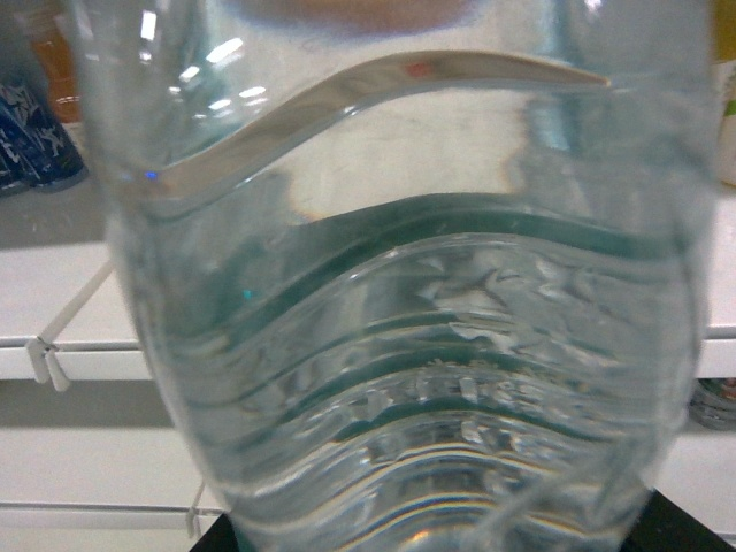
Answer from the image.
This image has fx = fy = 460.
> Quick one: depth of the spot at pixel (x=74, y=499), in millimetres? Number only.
584
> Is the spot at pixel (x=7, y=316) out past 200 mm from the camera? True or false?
True
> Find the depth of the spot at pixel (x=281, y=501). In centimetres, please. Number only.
8.0
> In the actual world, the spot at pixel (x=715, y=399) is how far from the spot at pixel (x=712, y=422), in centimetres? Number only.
3.2
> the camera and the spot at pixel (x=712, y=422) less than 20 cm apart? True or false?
False
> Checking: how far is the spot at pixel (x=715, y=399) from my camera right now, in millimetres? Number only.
492
